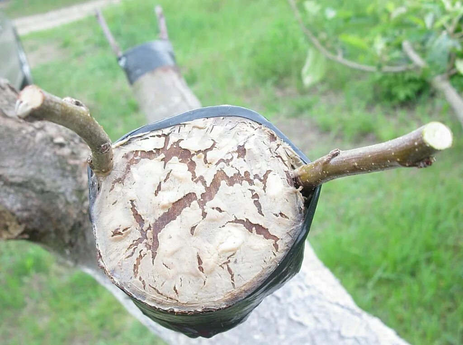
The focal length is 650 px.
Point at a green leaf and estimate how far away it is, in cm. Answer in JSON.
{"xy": [313, 68], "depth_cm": 66.9}
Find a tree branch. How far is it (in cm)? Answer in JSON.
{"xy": [379, 156], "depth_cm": 23.3}
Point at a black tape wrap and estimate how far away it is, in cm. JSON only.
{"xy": [270, 285], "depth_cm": 26.7}
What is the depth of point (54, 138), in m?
0.39
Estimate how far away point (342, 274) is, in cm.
59.1
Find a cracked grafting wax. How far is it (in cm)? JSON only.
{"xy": [197, 213], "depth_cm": 26.8}
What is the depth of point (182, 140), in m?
0.28
